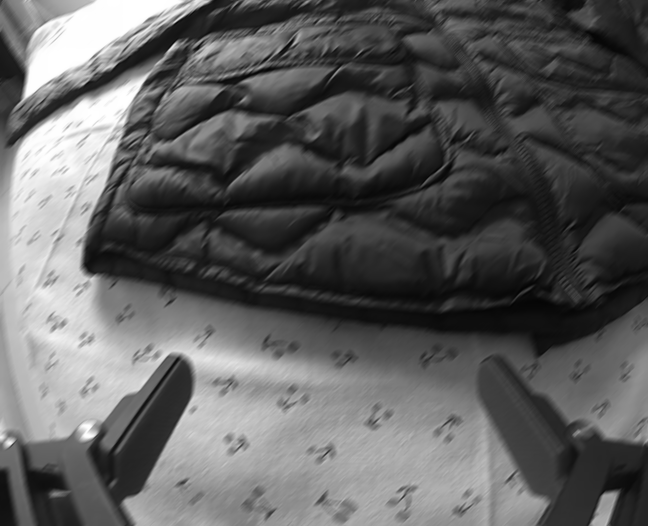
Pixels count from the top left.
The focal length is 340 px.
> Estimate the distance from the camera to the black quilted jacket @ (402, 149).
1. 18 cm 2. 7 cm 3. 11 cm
1
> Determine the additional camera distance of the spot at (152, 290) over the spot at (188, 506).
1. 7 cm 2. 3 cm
1
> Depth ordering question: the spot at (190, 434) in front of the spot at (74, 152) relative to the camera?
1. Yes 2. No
1
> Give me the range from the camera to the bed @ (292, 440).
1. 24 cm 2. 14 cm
2
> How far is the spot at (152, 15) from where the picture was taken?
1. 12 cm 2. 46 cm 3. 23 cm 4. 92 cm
2
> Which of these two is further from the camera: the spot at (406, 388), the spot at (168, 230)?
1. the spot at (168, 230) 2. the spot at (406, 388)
1
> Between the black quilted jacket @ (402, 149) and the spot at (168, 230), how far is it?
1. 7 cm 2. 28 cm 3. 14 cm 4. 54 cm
3
